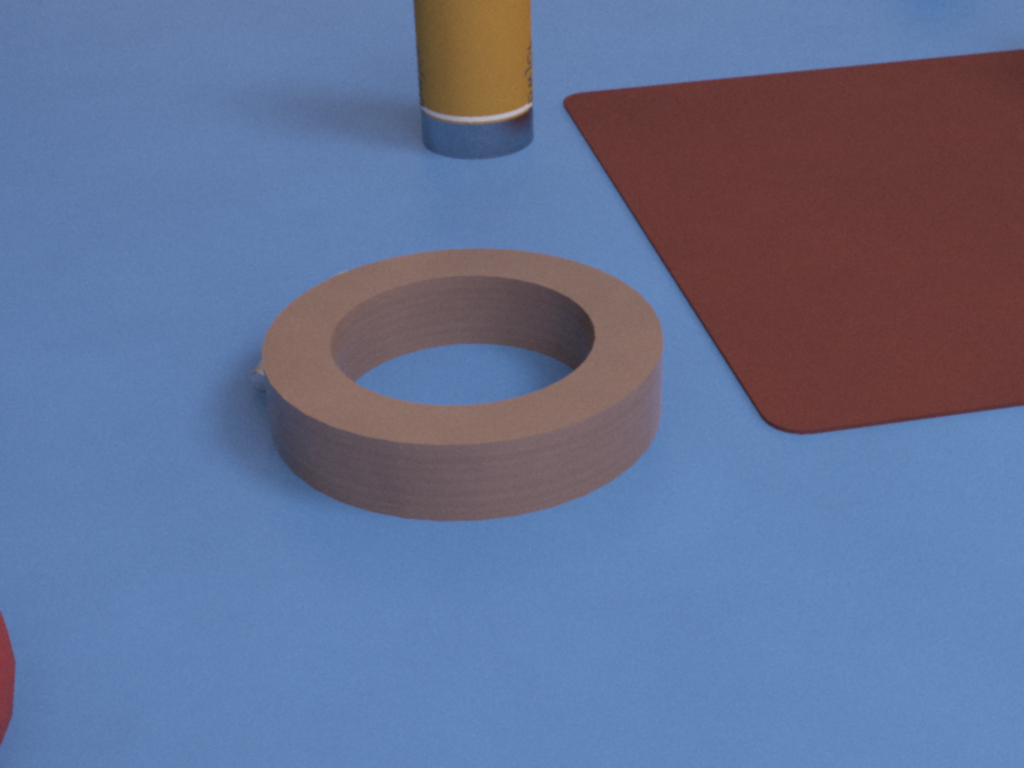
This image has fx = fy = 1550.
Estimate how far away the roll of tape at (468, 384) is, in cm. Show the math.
Actual span ≈ 10.9 cm
Edge pixels: (266, 390), (662, 379)
Apparent span = sqrt((662 - 266)^2 + (390 - 379)^2) = 396 px
Distance = focal length * actual span / apparent span = 1550 * 10.9 / 396 = 42.7 cm
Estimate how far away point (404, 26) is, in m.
0.77
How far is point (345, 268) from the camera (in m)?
0.54
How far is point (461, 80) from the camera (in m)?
0.60
